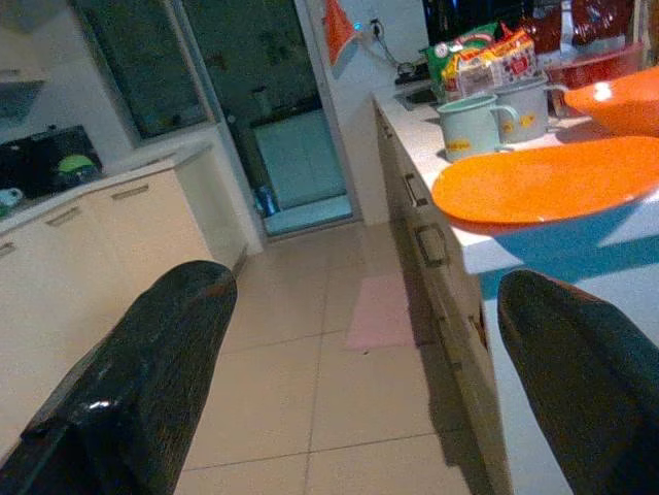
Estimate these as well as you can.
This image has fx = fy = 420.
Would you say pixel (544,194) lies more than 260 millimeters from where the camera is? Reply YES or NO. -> YES
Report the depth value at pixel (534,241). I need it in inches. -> ~15.1 inches
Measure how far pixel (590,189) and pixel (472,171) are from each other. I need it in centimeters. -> ~15.2 centimeters
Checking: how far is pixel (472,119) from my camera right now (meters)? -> ~0.580 meters
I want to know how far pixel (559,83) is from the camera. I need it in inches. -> ~25.9 inches
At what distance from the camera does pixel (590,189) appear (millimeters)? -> ~395 millimeters
